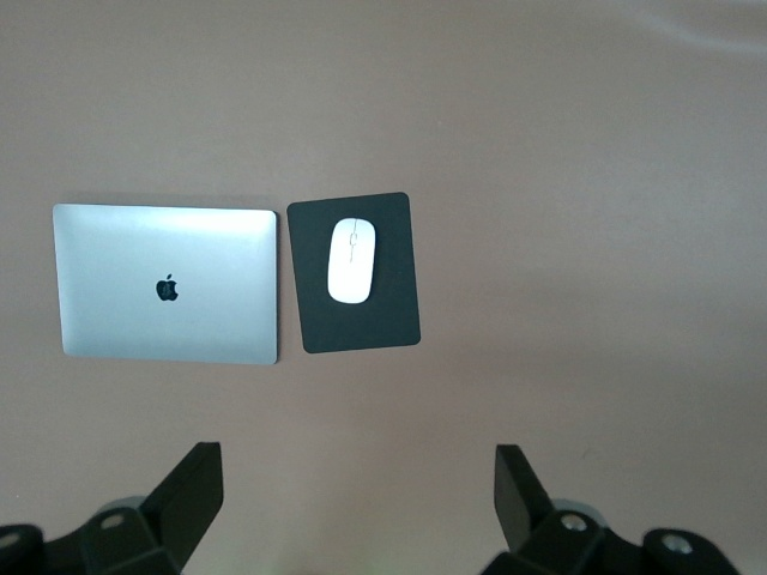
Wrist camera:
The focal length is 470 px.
Would a 2.4 cm slot accommodate the white mouse widthwise? no
Would a 50 cm slot accommodate the laptop widthwise? yes
Next: overall length of the laptop. No need to be exact. 30 cm
How big is the white mouse along its longest side? No need to be exact. 11 cm
